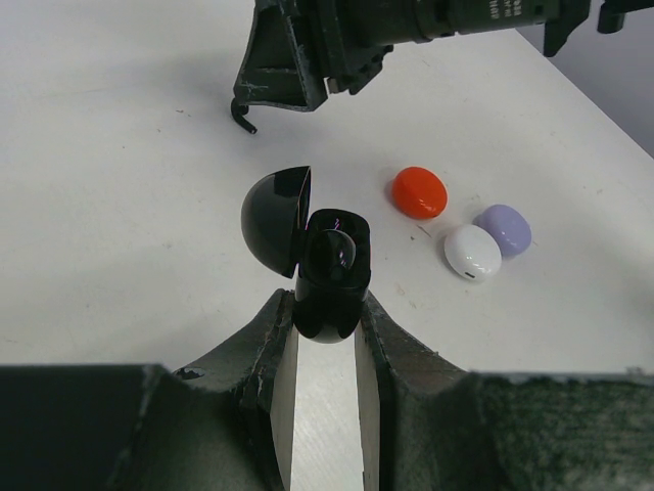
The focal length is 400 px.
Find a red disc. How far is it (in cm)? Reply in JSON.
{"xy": [419, 191], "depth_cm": 33.1}
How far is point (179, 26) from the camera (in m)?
0.360
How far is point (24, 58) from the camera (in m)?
0.281
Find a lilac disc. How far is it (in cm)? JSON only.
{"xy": [501, 220], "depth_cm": 35.0}
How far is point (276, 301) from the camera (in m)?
0.128
